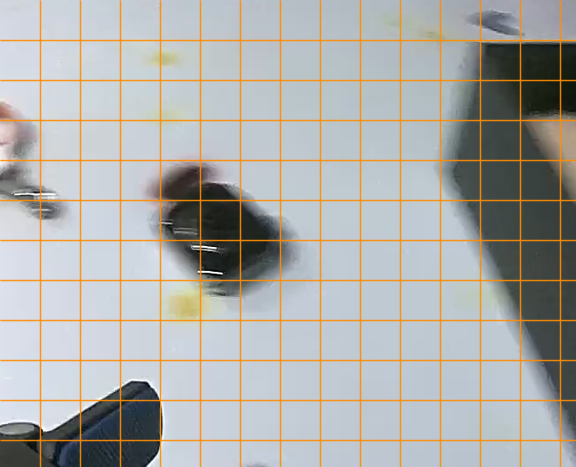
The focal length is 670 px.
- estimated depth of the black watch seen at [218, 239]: 25 cm.
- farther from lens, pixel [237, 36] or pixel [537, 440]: Pixel [237, 36].
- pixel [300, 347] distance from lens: 23 cm.
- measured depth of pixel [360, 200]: 28 cm.
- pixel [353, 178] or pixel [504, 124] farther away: Pixel [353, 178].
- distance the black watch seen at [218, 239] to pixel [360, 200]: 7 cm.
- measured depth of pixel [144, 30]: 36 cm.
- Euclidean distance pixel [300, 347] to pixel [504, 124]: 11 cm.
